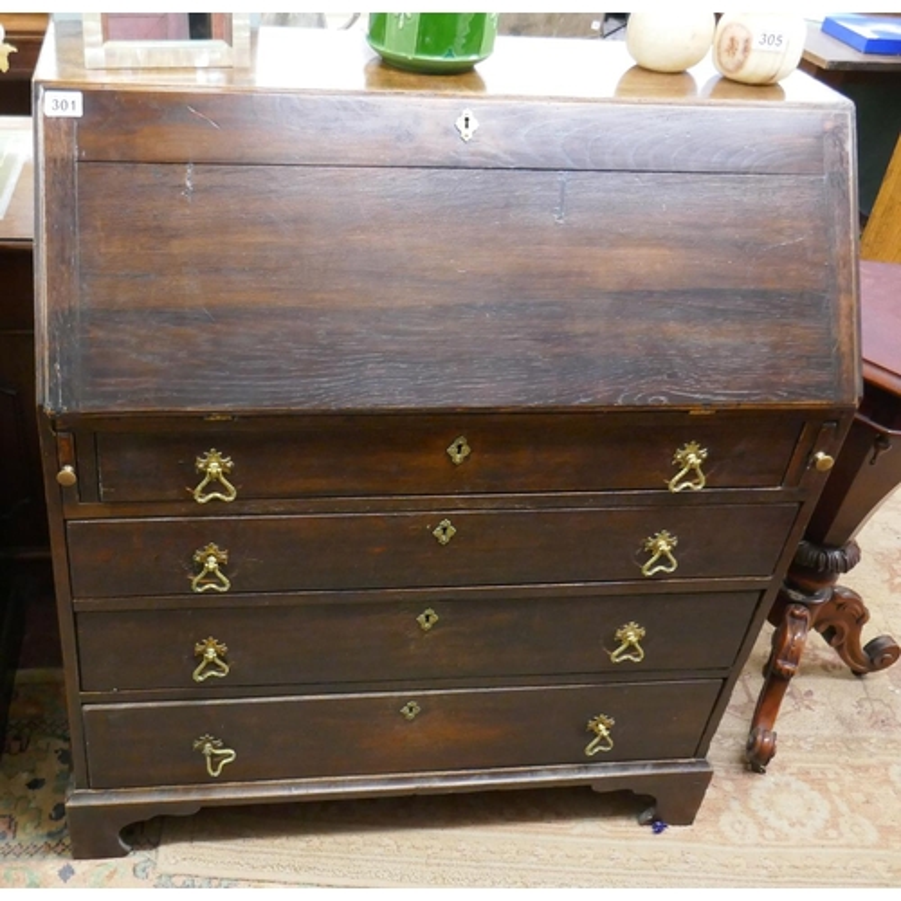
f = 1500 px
(1) dist the drawer near 424,548 to the green ceramic vase near 433,40? In m, please. Number only.
Solution: 0.60
(2) Taking 3 metres as the threshold, is the drawer near 424,548 beyond it from the camera? Yes or no?
Solution: no
(3) From where this photo was taken, how far away is the white ceramic object near 759,45? In m, please. Number only.
Solution: 1.75
(4) please estimate depth for the green ceramic vase near 433,40
In m, please. Number only.
Solution: 1.70
(5) How far away from the viewer does the oak bureau near 426,413 sit? In m, please. Number only.
Solution: 1.68
(6) From this vantage point, how far off is pixel 379,467? In m, please. Number only.
Solution: 1.74
